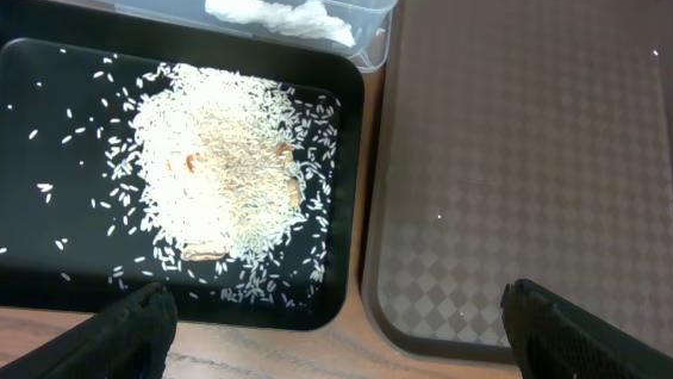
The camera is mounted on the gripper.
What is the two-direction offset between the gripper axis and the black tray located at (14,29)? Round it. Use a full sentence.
Move the gripper 23 cm to the left and 4 cm up.

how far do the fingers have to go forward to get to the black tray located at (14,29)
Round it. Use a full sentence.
The forward offset of the black tray located at (14,29) from the gripper's fingertips along the gripper's pointing direction is 21 cm.

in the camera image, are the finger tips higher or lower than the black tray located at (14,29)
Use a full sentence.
The finger tips are lower in the camera image.

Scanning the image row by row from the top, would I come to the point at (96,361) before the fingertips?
No.

